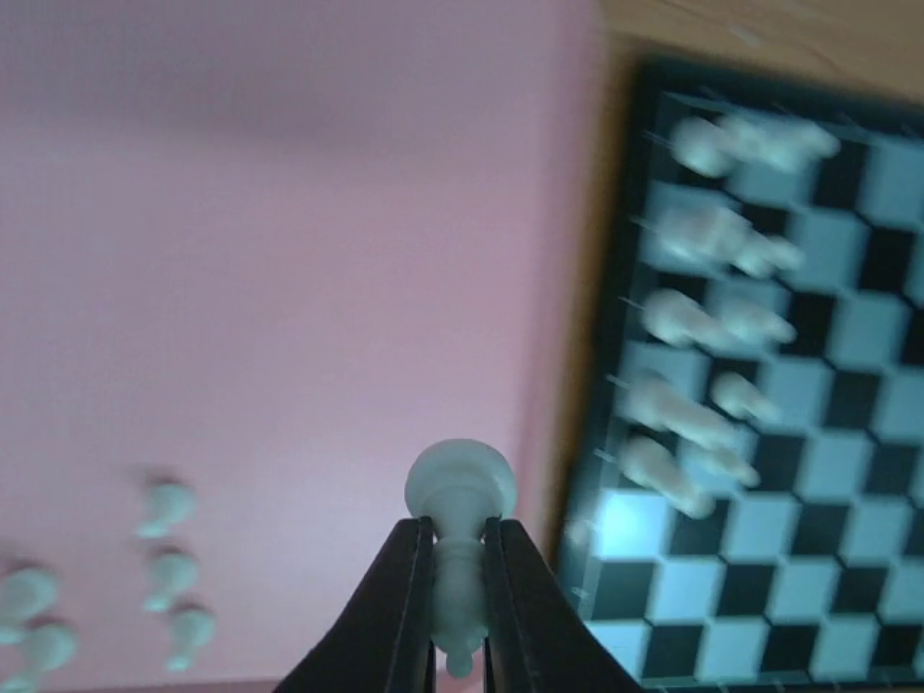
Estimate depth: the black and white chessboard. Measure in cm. 26.7
